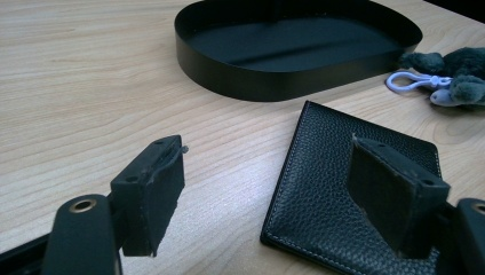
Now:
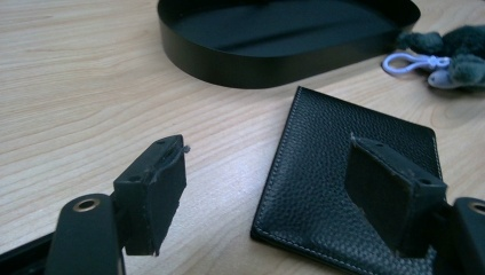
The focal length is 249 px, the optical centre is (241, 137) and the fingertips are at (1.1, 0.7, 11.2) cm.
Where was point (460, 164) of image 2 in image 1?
[462, 179]
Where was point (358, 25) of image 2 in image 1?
[363, 44]
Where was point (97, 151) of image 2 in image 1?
[116, 156]
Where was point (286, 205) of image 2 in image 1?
[295, 212]
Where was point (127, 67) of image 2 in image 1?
[144, 78]
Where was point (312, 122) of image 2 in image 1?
[320, 134]
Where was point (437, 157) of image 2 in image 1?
[439, 171]
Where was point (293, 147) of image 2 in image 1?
[301, 157]
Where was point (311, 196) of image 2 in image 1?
[318, 204]
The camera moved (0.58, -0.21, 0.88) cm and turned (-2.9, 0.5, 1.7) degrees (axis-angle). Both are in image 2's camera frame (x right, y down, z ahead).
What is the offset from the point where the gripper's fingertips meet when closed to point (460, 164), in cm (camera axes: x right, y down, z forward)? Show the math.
Same point in image 1: (462, 179)
Lens distortion: small
Without the rotation = (462, 179) rotated by (2.9, -0.5, -1.7) degrees = (458, 159)
Disparity in y = 159 - 164 = -5 px, too small to triangulate
Depth: about 17.2 cm
Right of the camera: about 15.3 cm
Down from the camera: about 1.9 cm
From the fingertips = (right, down, depth) - fingertips = (15.3, 1.9, 17.2) - (1.1, 0.7, 11.2) = (14.2, 1.2, 6.0) cm
Would closing now pinch that exact spot? no
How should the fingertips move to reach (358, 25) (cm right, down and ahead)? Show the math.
Same point in image 1: (363, 44)
Lens distortion: small
Without the rotation = (363, 44) rotated by (2.9, -0.5, -1.7) degrees = (360, 26)
Disparity in x = 360 - 358 = 2 px, too small to triangulate
Depth: about 30.0 cm
Right of the camera: about 14.3 cm
Down from the camera: about -13.6 cm
From the fingertips = (right, down, depth) - fingertips = (14.3, -13.6, 30.0) - (1.1, 0.7, 11.2) = (13.2, -14.3, 18.8) cm
Would closing now pinch that exact spot? no
